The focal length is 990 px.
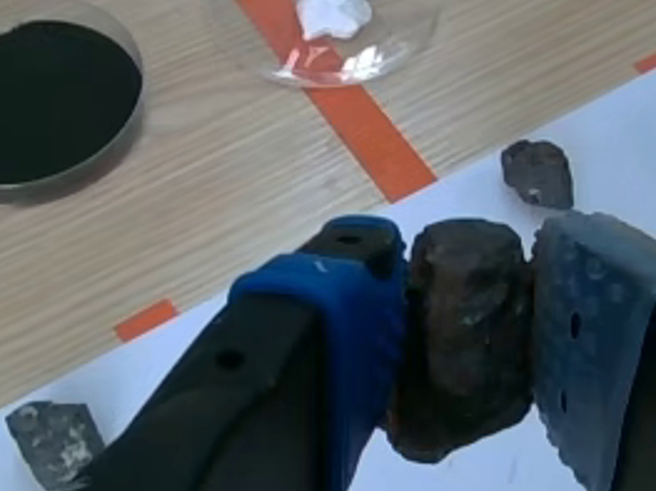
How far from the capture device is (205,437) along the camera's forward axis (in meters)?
0.09

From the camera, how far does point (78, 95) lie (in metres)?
0.36

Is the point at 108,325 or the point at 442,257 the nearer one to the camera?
the point at 442,257

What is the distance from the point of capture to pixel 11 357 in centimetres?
30.9

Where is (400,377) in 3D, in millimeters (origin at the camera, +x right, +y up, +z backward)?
(11, -20, -149)

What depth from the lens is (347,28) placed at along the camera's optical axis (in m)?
0.37

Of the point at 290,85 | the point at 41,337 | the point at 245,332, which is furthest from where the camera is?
the point at 290,85

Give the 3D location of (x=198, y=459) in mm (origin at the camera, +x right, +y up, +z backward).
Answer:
(-12, -20, -90)

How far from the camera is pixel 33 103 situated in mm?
358

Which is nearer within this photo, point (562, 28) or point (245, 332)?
point (245, 332)

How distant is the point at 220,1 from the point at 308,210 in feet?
0.34

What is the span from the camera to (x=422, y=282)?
14.5cm

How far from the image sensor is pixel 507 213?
338 millimetres

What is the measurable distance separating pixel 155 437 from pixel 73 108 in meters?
0.28

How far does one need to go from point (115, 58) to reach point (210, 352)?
0.28 metres

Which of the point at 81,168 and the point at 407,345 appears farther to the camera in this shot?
the point at 81,168

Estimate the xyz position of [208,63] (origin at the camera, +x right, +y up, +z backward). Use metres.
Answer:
(-0.045, 0.068, -0.373)

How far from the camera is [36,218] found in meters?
0.34

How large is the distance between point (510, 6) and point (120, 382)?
0.699ft

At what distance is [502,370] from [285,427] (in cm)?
5.0

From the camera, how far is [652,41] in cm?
38.3

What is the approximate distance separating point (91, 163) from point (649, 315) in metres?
0.26

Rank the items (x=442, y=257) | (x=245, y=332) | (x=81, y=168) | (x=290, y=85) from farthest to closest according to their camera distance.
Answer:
(x=290, y=85)
(x=81, y=168)
(x=442, y=257)
(x=245, y=332)
